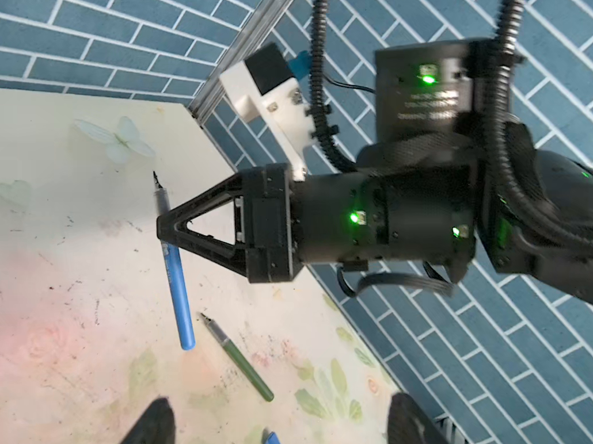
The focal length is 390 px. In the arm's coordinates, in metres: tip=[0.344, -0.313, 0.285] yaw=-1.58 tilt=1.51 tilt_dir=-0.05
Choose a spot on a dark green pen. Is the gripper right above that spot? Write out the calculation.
Dark green pen: pixel (211, 324)
Spot straight below the gripper: below the image
Error right in the image ≈ 0.112 m
Error up in the image ≈ 0.262 m
Image right, in the arm's axes = (cos(yaw), sin(yaw)) = (cos(-1.58), sin(-1.58)) = (-0.009, -1.000)
Image up, in the arm's axes = (-sin(yaw), cos(yaw)) = (1.000, -0.009)
Move = error right * image right + error up * image up = 0.112 * (-0.009, -1.000) + 0.262 * (1.000, -0.009) = (0.261, -0.114) m
New position = tip + move = (0.344, -0.313) + (0.261, -0.114) = (0.605, -0.427) m
Length of the move = sqrt(0.261^2 + (-0.114)^2) = 0.285 m
Lined up (within 0.02 m)? 0.285 >= 0.02, so no
